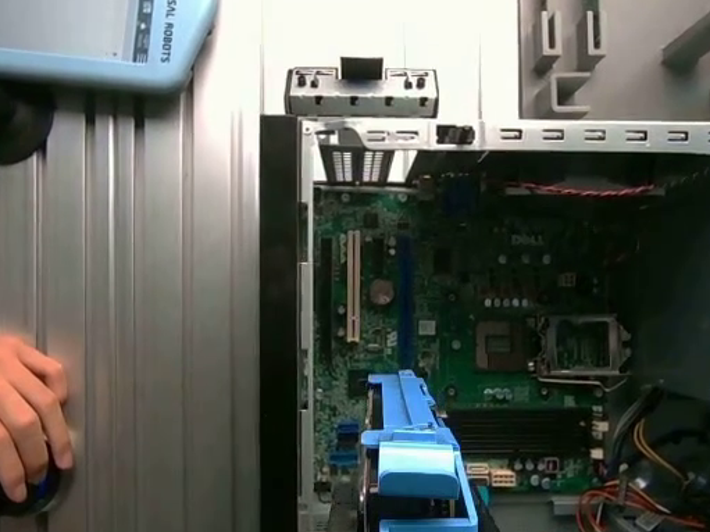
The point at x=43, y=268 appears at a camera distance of 0.458 m.
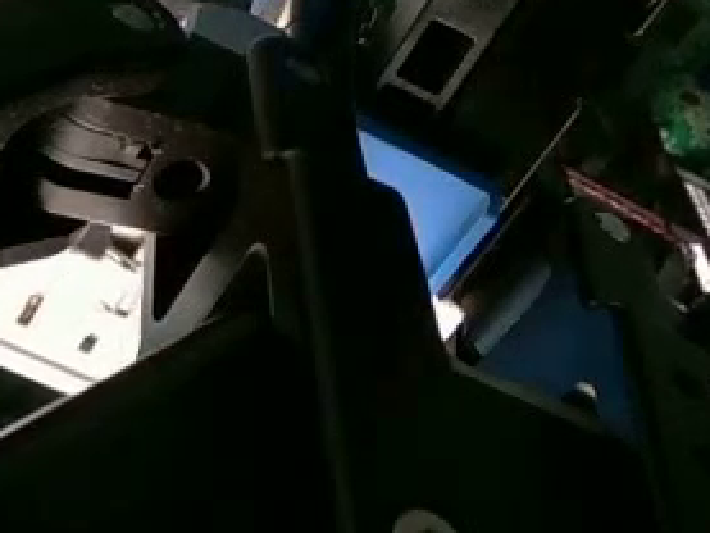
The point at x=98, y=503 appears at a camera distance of 0.068 m.
